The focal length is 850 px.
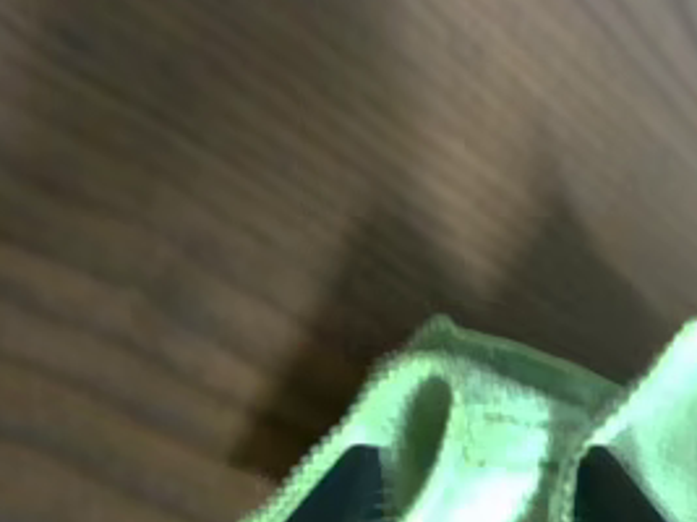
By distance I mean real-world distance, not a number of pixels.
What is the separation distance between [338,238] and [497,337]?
58 mm

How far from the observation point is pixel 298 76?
193 mm

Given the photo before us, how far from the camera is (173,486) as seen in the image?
0.589ft

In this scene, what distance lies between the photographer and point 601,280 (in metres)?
0.256

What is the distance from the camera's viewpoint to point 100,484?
17.1 cm

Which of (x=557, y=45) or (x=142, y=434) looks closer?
(x=142, y=434)

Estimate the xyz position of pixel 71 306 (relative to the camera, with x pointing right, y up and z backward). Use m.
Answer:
(-0.050, -0.008, -0.167)

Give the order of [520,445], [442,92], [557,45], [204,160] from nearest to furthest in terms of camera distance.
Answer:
[520,445] → [204,160] → [442,92] → [557,45]

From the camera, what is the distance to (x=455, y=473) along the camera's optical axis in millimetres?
153

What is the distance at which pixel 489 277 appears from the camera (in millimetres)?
228

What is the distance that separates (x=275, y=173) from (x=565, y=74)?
0.341 feet

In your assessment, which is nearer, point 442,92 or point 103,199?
point 103,199

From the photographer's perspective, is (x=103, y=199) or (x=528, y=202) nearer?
(x=103, y=199)

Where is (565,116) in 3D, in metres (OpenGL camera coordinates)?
(0.065, 0.043, -0.245)

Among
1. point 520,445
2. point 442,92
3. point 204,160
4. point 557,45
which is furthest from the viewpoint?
point 557,45

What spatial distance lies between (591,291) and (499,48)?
0.079 metres

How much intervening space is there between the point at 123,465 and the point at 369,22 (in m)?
0.112

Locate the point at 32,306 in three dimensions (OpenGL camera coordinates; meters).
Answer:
(-0.056, -0.008, -0.163)

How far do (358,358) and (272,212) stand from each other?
4.1 centimetres

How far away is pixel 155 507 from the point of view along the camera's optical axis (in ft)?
0.582

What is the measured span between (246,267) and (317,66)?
0.049 m

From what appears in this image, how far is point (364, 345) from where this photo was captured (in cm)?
20.5

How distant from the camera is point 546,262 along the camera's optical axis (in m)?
0.242
